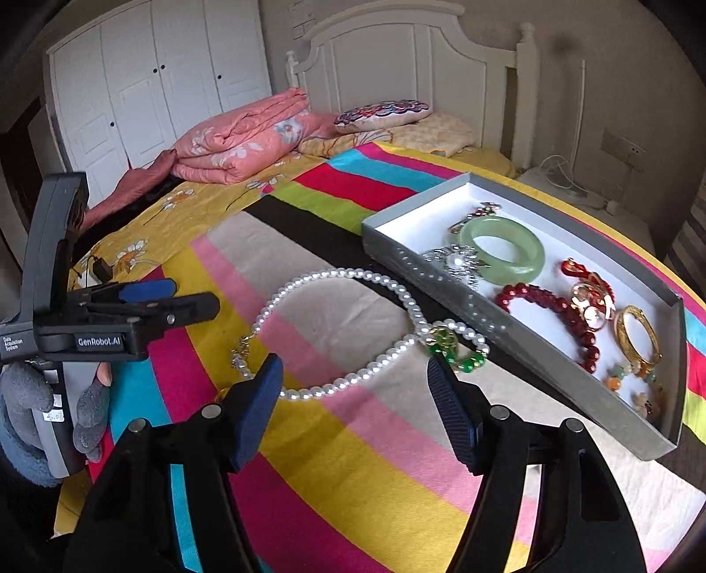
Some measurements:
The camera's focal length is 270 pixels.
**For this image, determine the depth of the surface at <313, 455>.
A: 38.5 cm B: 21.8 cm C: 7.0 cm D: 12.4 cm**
D

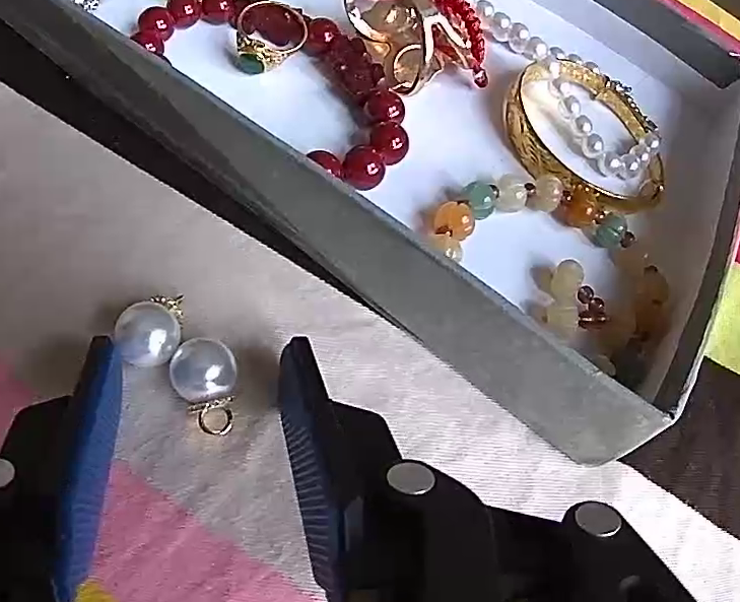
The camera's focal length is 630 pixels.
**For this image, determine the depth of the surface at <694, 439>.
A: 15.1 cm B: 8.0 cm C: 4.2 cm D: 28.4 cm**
A

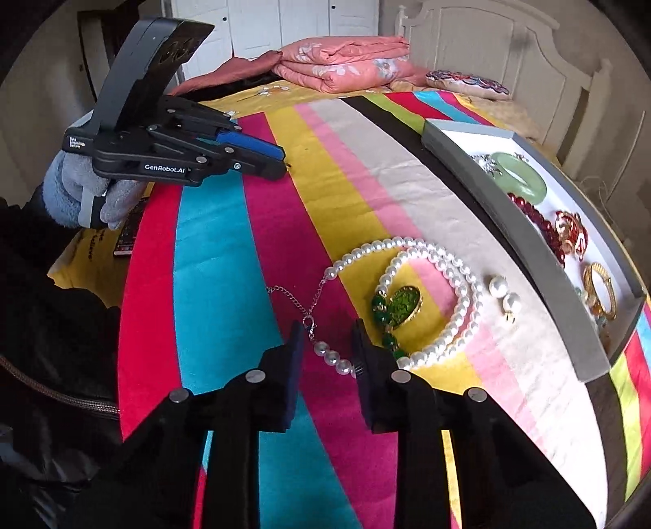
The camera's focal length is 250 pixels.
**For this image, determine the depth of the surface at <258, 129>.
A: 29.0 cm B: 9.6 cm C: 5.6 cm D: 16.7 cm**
A

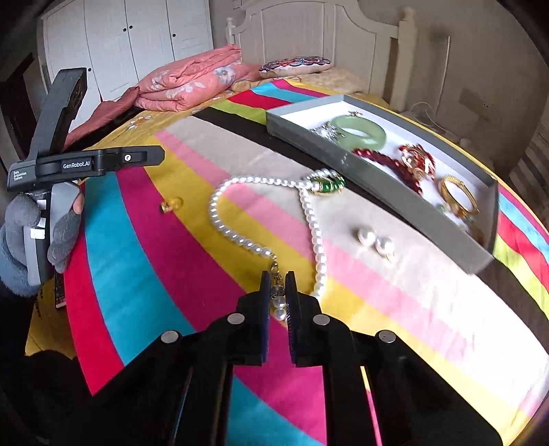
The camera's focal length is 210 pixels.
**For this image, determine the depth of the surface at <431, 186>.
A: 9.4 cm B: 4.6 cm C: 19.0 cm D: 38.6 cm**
C

